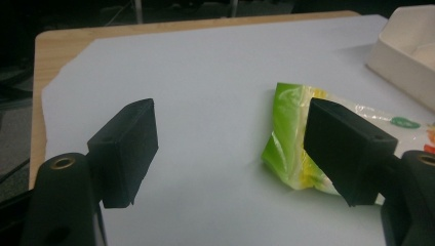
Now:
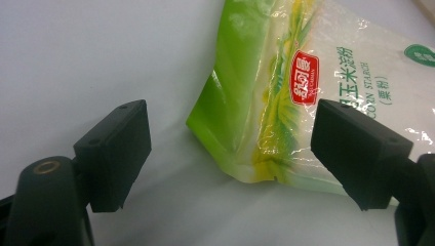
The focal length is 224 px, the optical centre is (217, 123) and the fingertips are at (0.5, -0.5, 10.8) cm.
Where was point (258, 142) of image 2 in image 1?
[301, 169]
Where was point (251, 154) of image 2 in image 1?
[298, 174]
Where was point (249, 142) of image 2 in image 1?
[298, 167]
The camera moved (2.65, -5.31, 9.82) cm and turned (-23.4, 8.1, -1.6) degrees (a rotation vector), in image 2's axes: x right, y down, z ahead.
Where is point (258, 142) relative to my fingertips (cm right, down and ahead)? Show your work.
Match in image 1: (301, 169)
Lens distortion: small
Corrected for the turn = (301, 169) rotated by (23.4, -8.1, 1.6) degrees = (266, 78)
Disparity in y = 78 - 142 = -64 px
Pixels from centre = 78 - 123 = -45 px
Depth = (focal length · move down - pixels from centre · move ahead) / disparity = (224 · (-5.31) - (-45) · 9.82) / (-64) = (-1189.44 - (-441.9)) / (-64) = -747.54 / (-64) = 11.7 cm
Right of the camera = (x - centre x) · depth / focal length = (258 - 217) · 11.7 / 224 = 2.1 cm
Down from the camera = (y - centre y) · depth / focal length = (142 - 123) · 11.7 / 224 = 1.0 cm
From the fingertips = (right, down, depth) - fingertips = (2.1, 1.0, 11.7) - (0.5, -0.5, 10.8) = (1.6, 1.5, 0.9) cm
Between the fingers? maybe
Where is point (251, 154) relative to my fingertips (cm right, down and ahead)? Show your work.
Match in image 1: (298, 174)
Lens distortion: small
Corrected for the turn = (298, 174) rotated by (23.4, -8.1, 1.6) degrees = (263, 83)
Disparity in y = 83 - 154 = -71 px
Pixels from centre = 83 - 123 = -40 px
Depth = (focal length · move down - pixels from centre · move ahead) / disparity = (224 · (-5.31) - (-40) · 9.82) / (-71) = (-1189.44 - (-392.8)) / (-71) = -796.64 / (-71) = 11.2 cm
Right of the camera = (x - centre x) · depth / focal length = (251 - 217) · 11.2 / 224 = 1.7 cm
Down from the camera = (y - centre y) · depth / focal length = (154 - 123) · 11.2 / 224 = 1.6 cm
From the fingertips = (right, down, depth) - fingertips = (1.7, 1.6, 11.2) - (0.5, -0.5, 10.8) = (1.2, 2.1, 0.4) cm
Between the fingers? no
